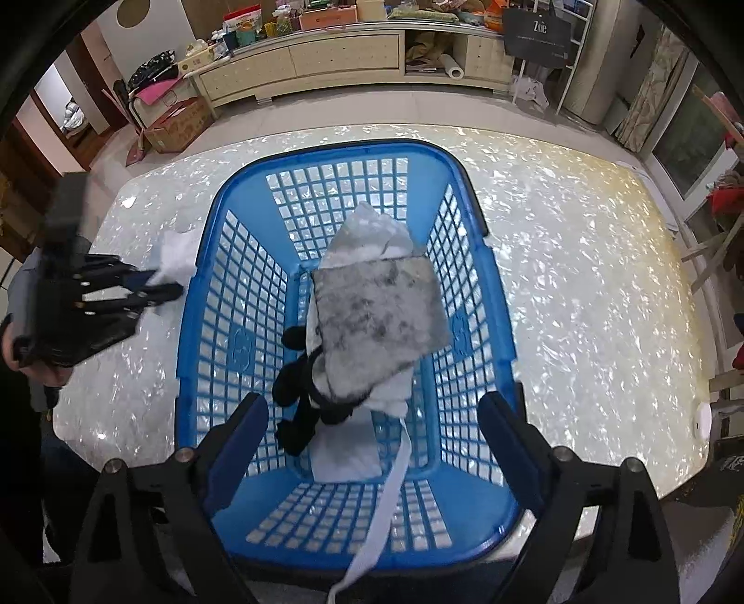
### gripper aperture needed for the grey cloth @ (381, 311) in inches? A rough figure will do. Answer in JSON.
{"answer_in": 4}

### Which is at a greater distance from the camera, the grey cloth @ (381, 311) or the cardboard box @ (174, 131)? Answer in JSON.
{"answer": "cardboard box"}

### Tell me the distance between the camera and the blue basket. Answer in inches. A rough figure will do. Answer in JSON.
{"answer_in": 10}

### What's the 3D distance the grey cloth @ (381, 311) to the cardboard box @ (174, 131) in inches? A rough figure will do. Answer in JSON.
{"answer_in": 67}

